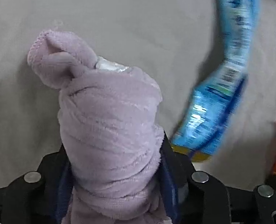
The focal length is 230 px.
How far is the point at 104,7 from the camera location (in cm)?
15.3

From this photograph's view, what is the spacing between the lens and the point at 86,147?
87mm

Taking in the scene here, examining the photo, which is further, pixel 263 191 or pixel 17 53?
pixel 17 53

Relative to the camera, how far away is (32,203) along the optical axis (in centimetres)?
7.1

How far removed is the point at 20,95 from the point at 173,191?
137 mm

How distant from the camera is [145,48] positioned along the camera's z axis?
0.164m

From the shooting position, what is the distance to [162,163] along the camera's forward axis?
0.099 meters

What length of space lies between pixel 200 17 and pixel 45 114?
149 mm

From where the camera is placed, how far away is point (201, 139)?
17.9 centimetres

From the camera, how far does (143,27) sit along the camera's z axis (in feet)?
0.527

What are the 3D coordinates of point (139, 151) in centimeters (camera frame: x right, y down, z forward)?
(0.1, 1.7, 9.3)

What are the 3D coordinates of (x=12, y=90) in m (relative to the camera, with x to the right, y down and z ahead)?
(-0.099, -0.014, 0.155)

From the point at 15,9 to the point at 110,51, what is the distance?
8.3 cm

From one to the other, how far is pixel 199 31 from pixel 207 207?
0.143 m

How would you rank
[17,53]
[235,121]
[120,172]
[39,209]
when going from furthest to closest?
[235,121] → [17,53] → [120,172] → [39,209]

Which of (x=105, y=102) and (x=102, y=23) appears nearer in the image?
(x=105, y=102)

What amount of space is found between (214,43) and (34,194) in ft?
0.555

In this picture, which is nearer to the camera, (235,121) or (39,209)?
(39,209)

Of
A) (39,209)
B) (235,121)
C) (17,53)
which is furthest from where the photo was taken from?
(235,121)

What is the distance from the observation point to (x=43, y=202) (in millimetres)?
72

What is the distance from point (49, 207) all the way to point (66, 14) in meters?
0.136

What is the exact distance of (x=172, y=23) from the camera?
164 mm

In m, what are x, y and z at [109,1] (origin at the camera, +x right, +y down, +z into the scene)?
(-0.021, -0.083, 0.152)
